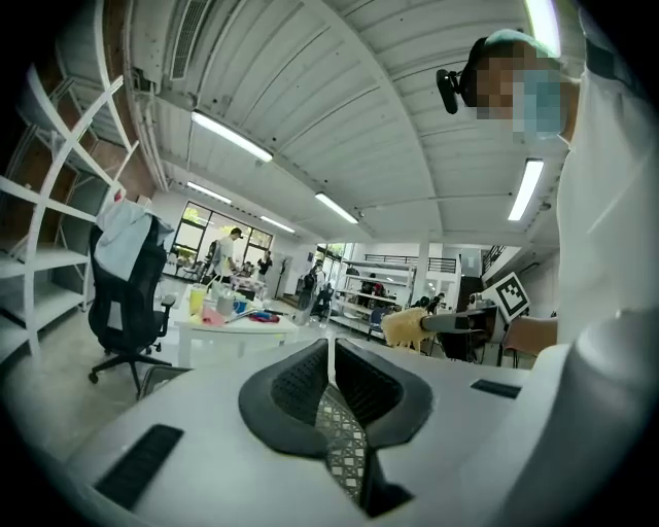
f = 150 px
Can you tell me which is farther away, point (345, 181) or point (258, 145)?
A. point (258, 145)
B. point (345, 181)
B. point (345, 181)
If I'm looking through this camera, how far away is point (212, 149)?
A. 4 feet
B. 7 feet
B. 7 feet
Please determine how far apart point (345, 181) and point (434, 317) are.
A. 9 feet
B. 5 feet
A. 9 feet
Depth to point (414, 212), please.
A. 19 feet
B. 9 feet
B. 9 feet
